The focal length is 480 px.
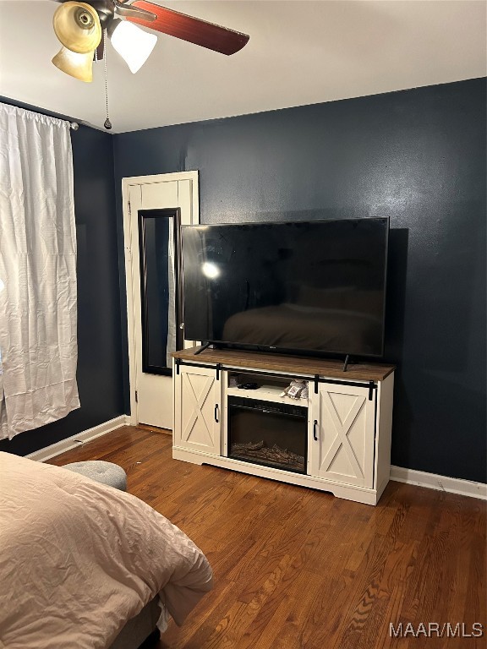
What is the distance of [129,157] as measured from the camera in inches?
161

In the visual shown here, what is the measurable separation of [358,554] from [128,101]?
3120mm

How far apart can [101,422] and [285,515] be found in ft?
6.67

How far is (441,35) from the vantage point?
225cm

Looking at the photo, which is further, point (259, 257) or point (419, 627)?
point (259, 257)

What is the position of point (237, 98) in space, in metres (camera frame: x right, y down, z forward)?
(-0.04, -1.51, 3.18)

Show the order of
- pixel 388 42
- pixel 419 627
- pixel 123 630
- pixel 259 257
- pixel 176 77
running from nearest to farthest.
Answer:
pixel 123 630, pixel 419 627, pixel 388 42, pixel 176 77, pixel 259 257

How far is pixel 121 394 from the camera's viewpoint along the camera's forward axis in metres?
4.39

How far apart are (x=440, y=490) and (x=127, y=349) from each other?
2798 mm

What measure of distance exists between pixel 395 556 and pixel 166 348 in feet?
7.95

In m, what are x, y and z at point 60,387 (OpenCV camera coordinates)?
(-1.39, 0.48, 3.60)

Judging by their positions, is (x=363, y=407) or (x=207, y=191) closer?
(x=363, y=407)

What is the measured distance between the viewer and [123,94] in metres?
3.06

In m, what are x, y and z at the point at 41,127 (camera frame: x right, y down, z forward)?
(-1.41, -1.38, 3.33)

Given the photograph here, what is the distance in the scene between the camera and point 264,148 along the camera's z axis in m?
3.51

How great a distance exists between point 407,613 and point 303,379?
4.71 feet

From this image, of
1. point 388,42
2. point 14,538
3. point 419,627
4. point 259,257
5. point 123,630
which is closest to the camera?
point 14,538

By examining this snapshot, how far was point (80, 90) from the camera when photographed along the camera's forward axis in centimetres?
300

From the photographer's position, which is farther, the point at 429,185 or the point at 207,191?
the point at 207,191

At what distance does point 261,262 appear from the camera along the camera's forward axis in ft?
10.8

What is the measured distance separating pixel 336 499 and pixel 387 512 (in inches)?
12.7

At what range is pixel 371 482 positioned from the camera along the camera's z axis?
2.93 metres

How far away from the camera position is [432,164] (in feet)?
9.77
